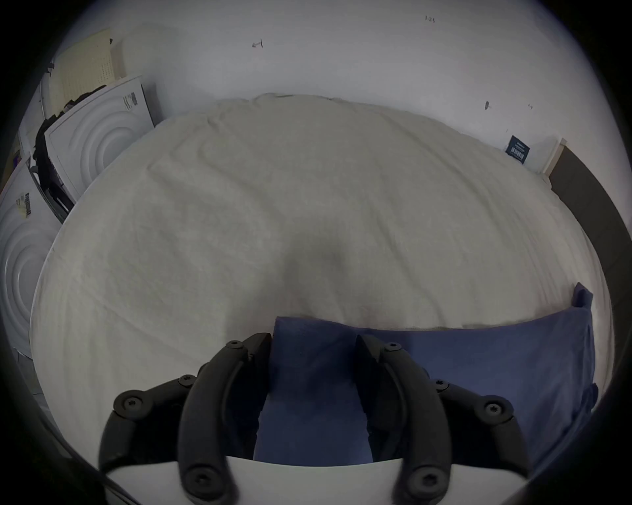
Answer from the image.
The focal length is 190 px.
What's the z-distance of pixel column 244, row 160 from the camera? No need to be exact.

It's roughly 8 in from the lens.

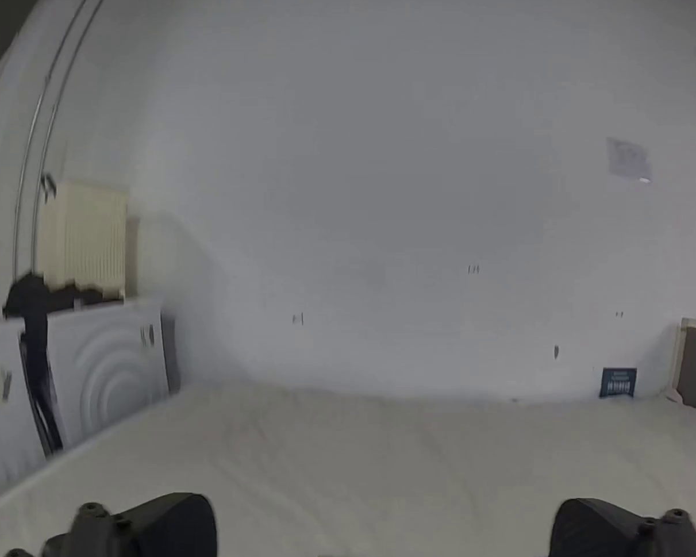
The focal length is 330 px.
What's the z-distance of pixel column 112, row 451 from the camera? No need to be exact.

It's roughly 24 in from the lens.

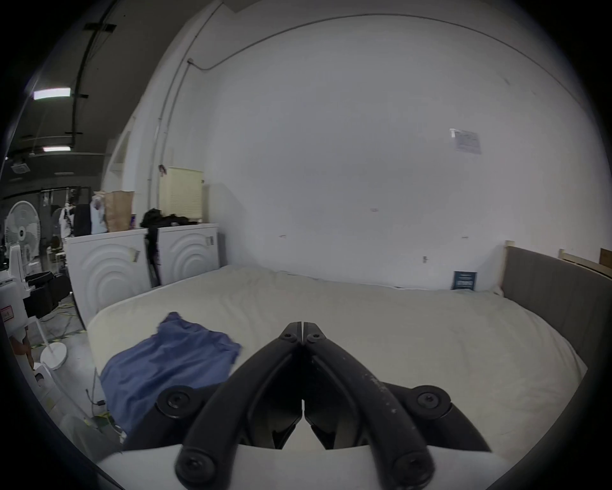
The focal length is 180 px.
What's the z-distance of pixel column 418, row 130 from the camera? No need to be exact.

It's roughly 34 in from the lens.

